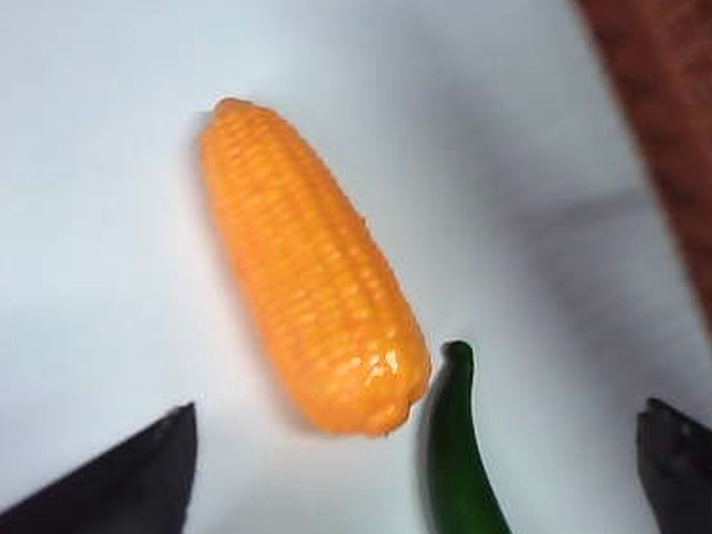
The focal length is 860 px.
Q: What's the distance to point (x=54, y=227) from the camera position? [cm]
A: Somewhere near 31 centimetres.
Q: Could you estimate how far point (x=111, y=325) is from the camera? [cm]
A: Maybe 30 centimetres.
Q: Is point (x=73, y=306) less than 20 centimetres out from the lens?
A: No.
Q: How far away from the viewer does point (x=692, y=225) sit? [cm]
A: The depth is 25 centimetres.
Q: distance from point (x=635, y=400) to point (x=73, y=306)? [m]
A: Approximately 0.24 metres.
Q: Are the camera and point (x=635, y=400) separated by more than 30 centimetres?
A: Yes.
